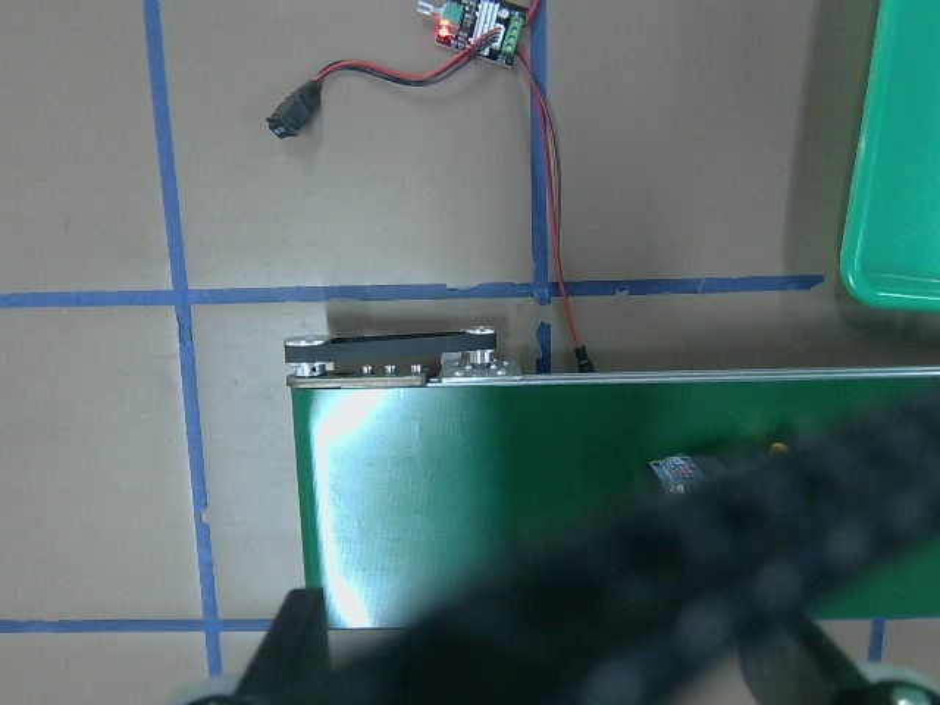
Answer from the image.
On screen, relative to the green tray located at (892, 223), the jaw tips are lower.
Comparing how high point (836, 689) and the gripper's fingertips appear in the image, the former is lower.
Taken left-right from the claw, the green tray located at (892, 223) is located 10 in right.
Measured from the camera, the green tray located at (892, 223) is 17 in away.
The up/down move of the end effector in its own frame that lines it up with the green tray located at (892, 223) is 4 in up.
